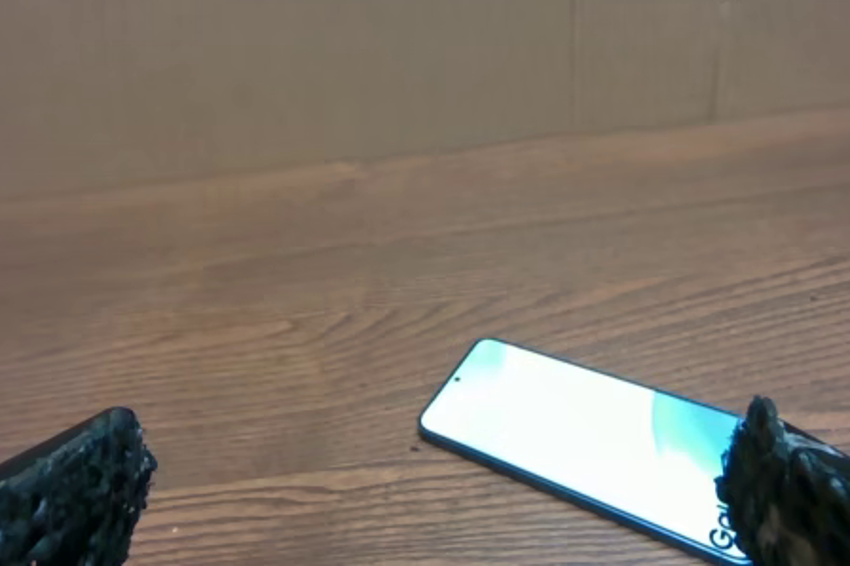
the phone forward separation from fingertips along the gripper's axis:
14 centimetres
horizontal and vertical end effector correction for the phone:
Right: 8 centimetres, down: 15 centimetres
